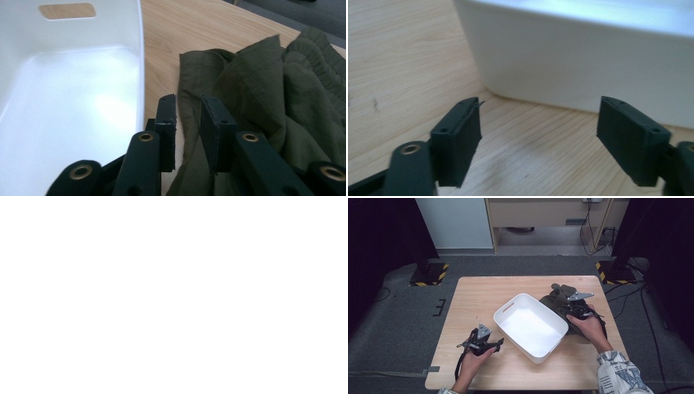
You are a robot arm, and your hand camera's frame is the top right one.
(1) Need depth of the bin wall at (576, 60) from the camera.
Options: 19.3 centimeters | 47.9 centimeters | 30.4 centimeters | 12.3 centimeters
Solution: 12.3 centimeters
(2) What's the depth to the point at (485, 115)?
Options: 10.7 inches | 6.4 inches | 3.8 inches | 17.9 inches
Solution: 6.4 inches
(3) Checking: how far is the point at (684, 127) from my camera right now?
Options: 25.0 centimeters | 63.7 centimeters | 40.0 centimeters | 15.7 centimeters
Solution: 15.7 centimeters
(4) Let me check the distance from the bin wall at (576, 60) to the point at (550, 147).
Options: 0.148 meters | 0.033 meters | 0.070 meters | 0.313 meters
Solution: 0.070 meters
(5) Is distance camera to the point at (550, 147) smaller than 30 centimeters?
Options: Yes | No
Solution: Yes
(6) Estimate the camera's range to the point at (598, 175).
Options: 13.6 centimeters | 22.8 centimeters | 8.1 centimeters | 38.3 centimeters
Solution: 13.6 centimeters
